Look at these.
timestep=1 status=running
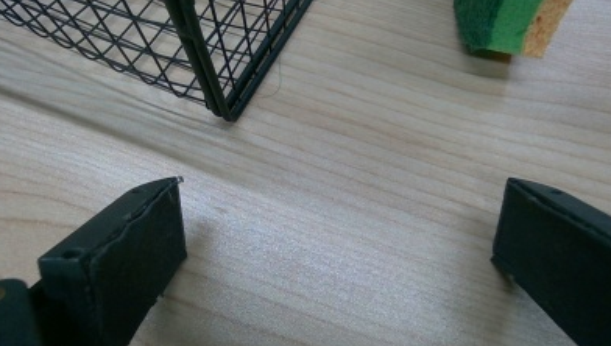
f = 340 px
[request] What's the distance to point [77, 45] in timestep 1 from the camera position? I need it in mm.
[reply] 132mm
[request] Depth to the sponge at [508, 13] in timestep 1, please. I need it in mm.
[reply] 109mm
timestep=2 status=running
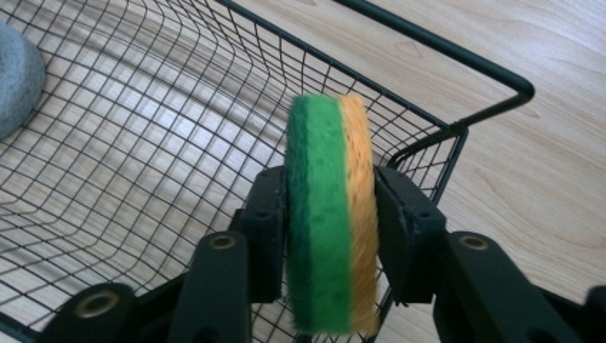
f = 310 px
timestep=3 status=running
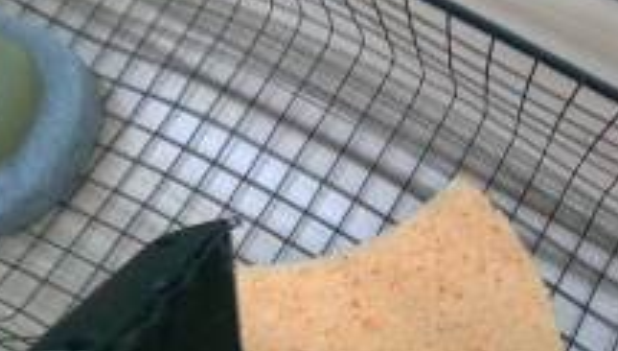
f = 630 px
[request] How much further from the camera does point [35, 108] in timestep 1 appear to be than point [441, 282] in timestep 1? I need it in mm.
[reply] 29mm
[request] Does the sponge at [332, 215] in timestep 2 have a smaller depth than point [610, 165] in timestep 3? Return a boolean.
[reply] true
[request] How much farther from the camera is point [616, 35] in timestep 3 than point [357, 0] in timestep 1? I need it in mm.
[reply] 83mm
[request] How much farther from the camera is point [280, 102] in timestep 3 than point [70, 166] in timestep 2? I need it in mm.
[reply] 54mm
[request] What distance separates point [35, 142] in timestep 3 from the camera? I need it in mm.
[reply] 227mm
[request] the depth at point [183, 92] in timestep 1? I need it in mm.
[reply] 124mm
